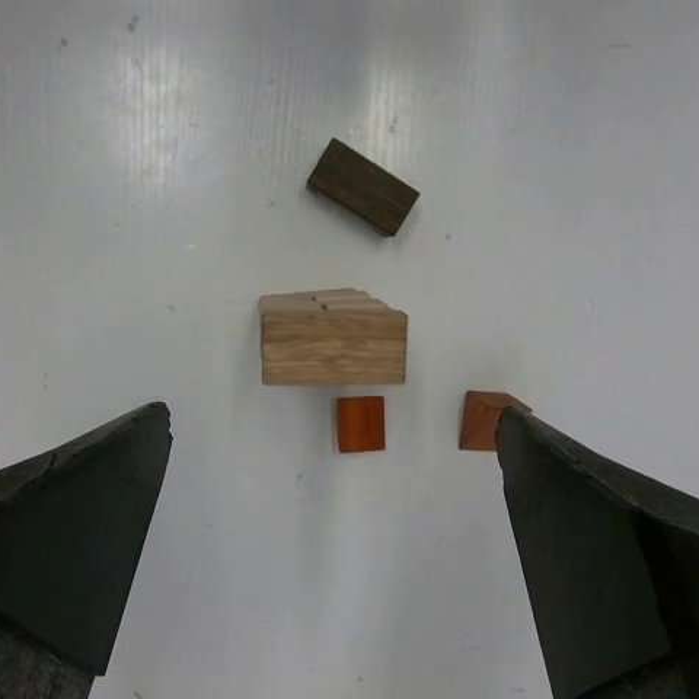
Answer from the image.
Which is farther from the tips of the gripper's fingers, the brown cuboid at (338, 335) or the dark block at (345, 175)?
The dark block

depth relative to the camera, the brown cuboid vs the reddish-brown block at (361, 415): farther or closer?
Closer

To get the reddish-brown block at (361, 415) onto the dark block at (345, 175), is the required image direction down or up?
Up

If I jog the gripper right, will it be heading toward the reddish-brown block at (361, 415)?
Yes

